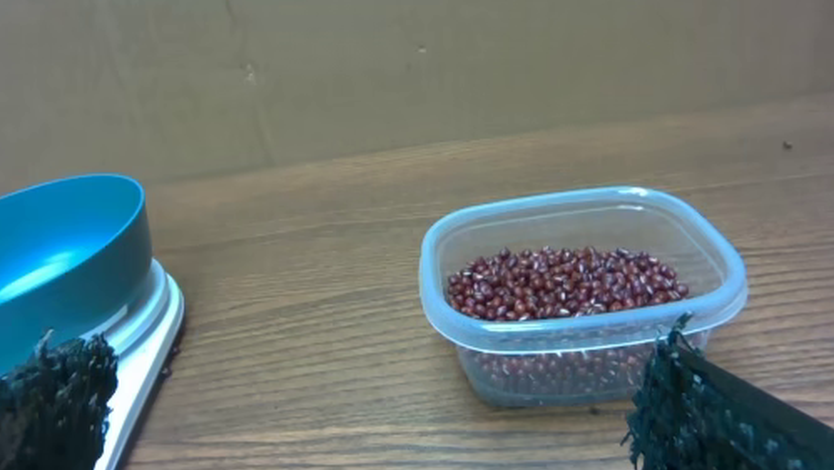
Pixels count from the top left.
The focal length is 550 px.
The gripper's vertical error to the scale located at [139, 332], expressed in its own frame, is 6.7 inches down.
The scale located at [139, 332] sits 12.2 inches from the gripper's fingertips.
